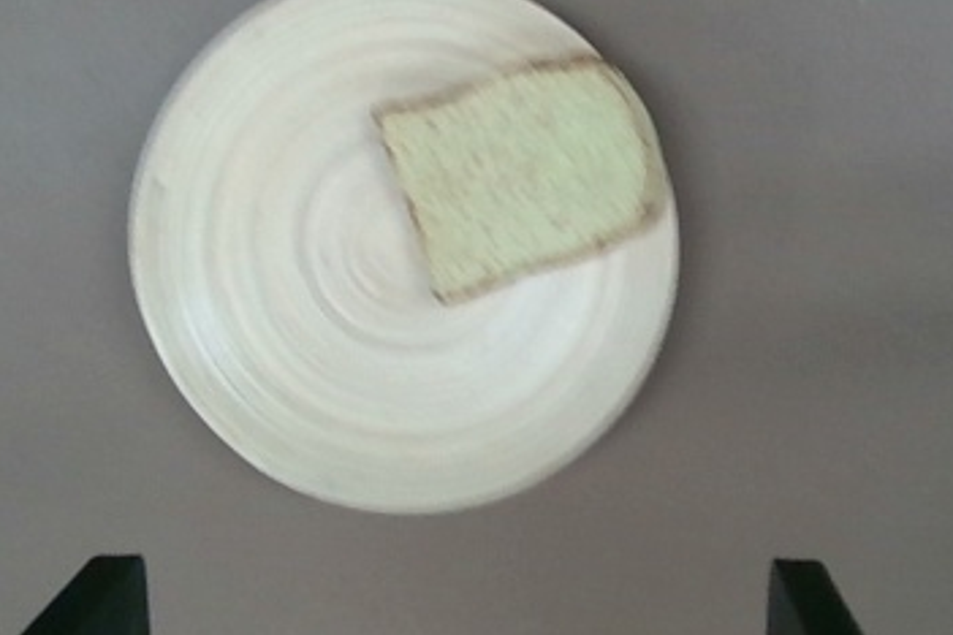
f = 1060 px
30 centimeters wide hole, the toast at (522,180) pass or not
Yes.
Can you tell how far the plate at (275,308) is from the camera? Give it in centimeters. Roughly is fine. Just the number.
62
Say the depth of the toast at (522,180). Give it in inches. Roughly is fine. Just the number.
23
